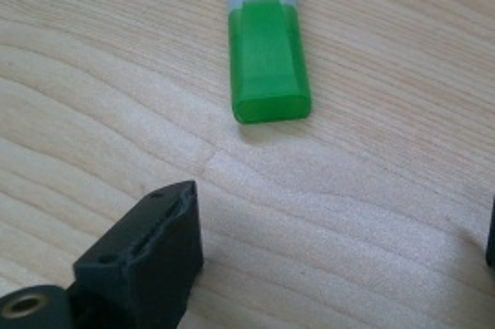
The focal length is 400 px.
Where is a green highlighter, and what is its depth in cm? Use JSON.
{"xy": [269, 74], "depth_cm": 12.1}
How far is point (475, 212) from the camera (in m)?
0.115
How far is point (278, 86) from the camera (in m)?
0.119
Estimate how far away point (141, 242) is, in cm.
6.5
